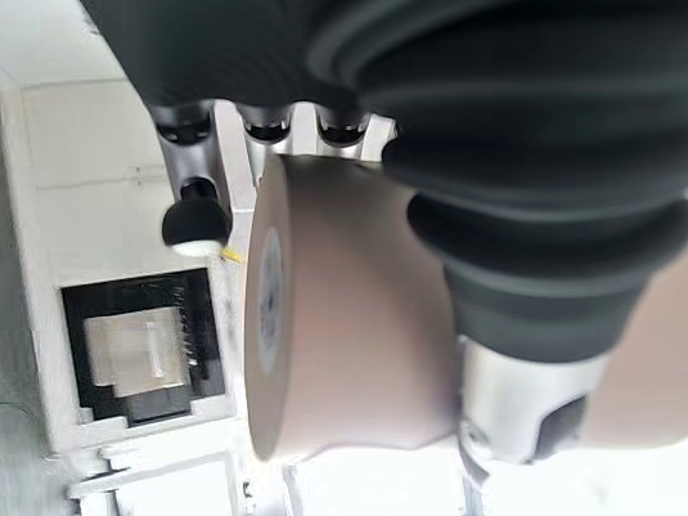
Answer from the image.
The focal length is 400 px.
Prompt: I need to know: is the spot at column 59, row 290 nearer the camera than the spot at column 617, row 413 is? Yes or no?
Response: No.

Prompt: What's the z-distance of the spot at column 323, row 308 from the camera? Use inches.
Response: 3.6 in.

Prompt: Any idea how far the spot at column 59, row 290 is from the spot at column 617, row 413? Use inches.
Response: 77.0 in.

Prompt: Give me the depth of the spot at column 19, row 101. Use inches.
Response: 64.5 in.

Prompt: Which one is less deep in the scene, the spot at column 21, row 187 or the spot at column 323, row 331?
Response: The spot at column 323, row 331.

Prompt: How far is the spot at column 19, row 101 located from the spot at column 323, row 308? Use inches.
Response: 83.3 in.

Prompt: How far does the spot at column 448, row 418 lie from the point of view of this shot? Use inches.
Response: 3.6 in.

